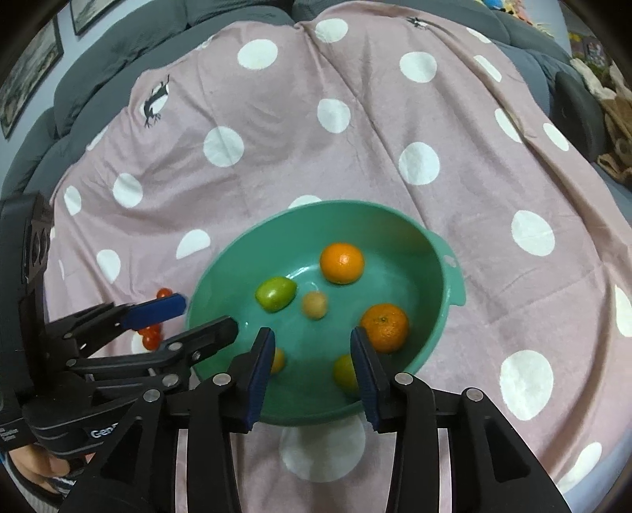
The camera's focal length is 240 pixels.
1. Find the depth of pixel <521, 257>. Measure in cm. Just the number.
20.7
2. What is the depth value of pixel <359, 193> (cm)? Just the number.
36.4
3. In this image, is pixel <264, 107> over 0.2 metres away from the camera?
yes
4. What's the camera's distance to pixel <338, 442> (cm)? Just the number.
15.1
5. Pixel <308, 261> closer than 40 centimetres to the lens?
yes
